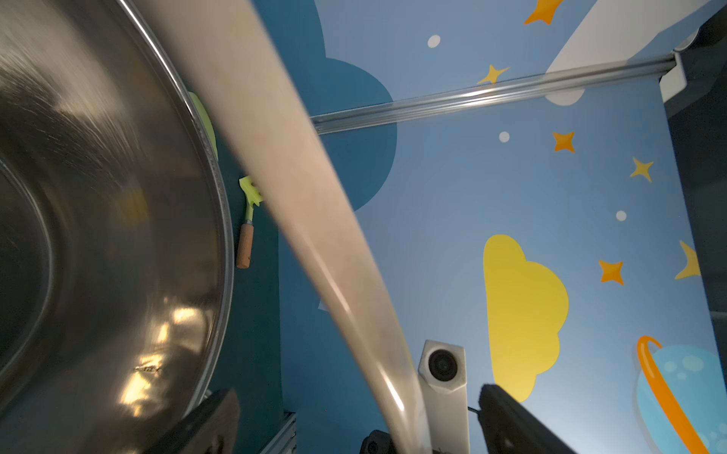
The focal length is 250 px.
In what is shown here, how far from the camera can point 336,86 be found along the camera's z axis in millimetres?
616

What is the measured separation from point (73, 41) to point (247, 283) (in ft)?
1.350

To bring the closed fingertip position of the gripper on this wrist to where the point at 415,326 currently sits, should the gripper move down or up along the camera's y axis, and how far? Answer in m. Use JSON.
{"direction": "down", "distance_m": 0.142}

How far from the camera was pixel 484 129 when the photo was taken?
2.036ft

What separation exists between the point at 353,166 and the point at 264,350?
459 mm

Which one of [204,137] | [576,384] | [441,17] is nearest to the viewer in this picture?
[204,137]

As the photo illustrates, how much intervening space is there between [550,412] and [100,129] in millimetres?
808

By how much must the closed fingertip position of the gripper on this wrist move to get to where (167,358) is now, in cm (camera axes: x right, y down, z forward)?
(-13.2, 2.5, 8.0)

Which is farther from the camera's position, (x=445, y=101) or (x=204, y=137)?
(x=445, y=101)

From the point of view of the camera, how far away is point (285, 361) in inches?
24.85

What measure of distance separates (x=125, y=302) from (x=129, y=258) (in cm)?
3.1

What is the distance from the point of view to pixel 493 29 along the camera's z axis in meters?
0.510

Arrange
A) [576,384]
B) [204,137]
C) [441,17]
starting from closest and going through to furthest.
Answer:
[204,137] < [441,17] < [576,384]

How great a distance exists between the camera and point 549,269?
1.870ft

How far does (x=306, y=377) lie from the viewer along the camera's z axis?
619mm

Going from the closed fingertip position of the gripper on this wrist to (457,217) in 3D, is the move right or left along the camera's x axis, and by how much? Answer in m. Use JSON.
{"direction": "right", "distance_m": 0.237}

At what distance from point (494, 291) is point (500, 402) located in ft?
1.891

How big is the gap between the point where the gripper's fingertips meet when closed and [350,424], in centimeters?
61.1

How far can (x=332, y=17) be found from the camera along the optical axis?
18.83 inches

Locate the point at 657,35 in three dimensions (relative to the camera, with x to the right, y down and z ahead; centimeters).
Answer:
(59.8, -38.8, 51.3)

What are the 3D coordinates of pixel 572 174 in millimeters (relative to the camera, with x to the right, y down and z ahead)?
(488, -142, 581)

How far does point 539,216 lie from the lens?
0.584 metres

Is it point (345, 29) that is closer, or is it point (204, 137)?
point (204, 137)

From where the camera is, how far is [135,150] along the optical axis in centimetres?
16.9

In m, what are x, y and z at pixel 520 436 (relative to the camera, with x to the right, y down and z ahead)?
(0.042, 0.048, 0.067)

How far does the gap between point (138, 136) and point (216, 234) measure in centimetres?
7.4

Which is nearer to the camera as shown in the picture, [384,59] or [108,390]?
[108,390]
